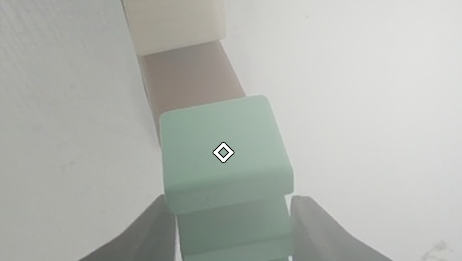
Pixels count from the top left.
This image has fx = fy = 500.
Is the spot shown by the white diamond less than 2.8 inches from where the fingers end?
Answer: Yes
